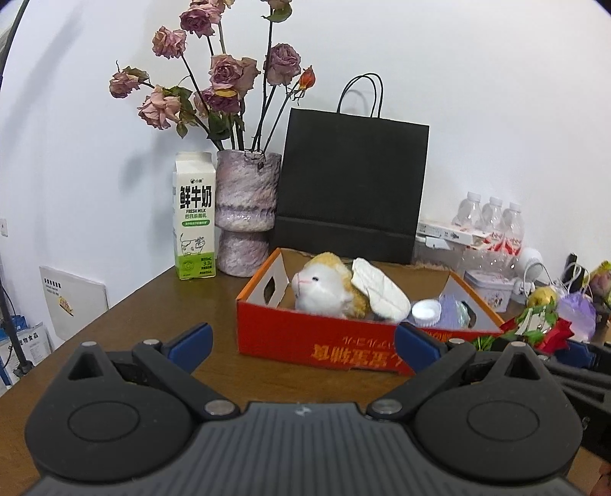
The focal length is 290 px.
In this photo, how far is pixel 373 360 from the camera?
29.5 cm

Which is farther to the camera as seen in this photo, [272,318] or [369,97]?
[369,97]

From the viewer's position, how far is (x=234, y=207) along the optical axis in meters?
0.493

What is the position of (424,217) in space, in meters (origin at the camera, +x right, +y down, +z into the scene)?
(0.269, -0.082, 0.590)

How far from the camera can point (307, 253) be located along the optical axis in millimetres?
510

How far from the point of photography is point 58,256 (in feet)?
2.437

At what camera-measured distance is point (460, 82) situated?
0.489 metres

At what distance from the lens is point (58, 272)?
749 millimetres

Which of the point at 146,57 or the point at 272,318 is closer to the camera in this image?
the point at 272,318

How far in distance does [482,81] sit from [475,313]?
0.532 meters

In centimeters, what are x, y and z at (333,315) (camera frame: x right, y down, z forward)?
(3.1, 6.3, 28.8)

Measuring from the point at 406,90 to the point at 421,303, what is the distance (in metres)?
0.454

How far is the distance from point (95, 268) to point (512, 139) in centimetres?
122.8

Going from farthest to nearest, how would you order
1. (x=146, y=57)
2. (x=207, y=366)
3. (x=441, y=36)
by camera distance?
(x=146, y=57) > (x=441, y=36) > (x=207, y=366)

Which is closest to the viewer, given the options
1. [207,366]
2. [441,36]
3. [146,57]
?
[207,366]

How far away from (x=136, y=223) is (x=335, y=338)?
0.636 metres

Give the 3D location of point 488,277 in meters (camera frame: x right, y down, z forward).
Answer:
(0.382, 0.049, 0.498)

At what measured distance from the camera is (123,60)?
544 millimetres

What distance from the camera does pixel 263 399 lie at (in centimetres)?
25.2

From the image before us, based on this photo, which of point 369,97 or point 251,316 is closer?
point 251,316

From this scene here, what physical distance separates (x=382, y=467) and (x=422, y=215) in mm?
616

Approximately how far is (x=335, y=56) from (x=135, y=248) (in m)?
0.702

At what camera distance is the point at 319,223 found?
1.651 ft
